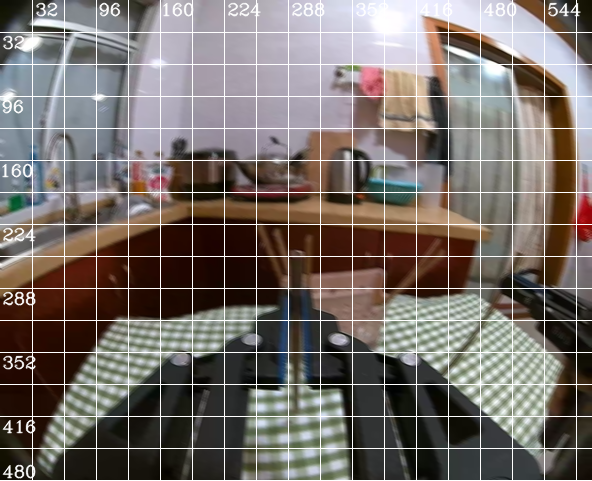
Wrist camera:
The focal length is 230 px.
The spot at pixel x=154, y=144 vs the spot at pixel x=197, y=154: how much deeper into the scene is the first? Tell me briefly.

Roughly 28.4 cm.

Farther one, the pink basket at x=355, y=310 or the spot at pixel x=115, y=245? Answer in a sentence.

The spot at pixel x=115, y=245 is further away.

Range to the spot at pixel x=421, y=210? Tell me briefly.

Roughly 89.9 cm.

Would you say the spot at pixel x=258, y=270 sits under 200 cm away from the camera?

yes

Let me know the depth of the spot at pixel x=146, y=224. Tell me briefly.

Around 62.4 cm.

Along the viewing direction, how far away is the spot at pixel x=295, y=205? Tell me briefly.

Roughly 84.4 cm from the viewpoint.

